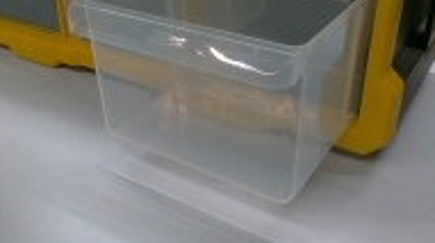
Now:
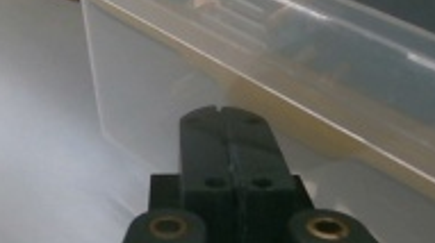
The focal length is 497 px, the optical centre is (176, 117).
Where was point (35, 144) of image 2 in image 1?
[73, 147]
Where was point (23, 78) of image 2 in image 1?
[58, 116]
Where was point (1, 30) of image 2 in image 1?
[37, 94]
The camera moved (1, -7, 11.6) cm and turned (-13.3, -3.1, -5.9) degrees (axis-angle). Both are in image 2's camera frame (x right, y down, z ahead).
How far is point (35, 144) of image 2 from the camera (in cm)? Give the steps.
In image 1: (73, 147)
Lens distortion: small
Corrected for the turn = (73, 147) rotated by (13.3, 3.1, 5.9) degrees = (103, 22)
Disparity in y = 22 - 144 = -122 px
Pixels from centre = 22 - 117 = -95 px
Depth = (focal length * move down - pixels from centre * move ahead) / disparity = (497 * (-7) - (-95) * 11.6) / (-122) = (-3479 - (-1102)) / (-122) = -2377 / (-122) = 19.5 cm
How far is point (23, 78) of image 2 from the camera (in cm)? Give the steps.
In image 1: (58, 116)
Lens distortion: small
Corrected for the turn = (58, 116) rotated by (13.3, 3.1, 5.9) degrees = (90, -12)
Disparity in y = -12 - 78 = -90 px
Pixels from centre = -12 - 117 = -129 px
Depth = (focal length * move down - pixels from centre * move ahead) / disparity = (497 * (-7) - (-129) * 11.6) / (-90) = (-3479 - (-1496.4)) / (-90) = -1982.6 / (-90) = 22.0 cm
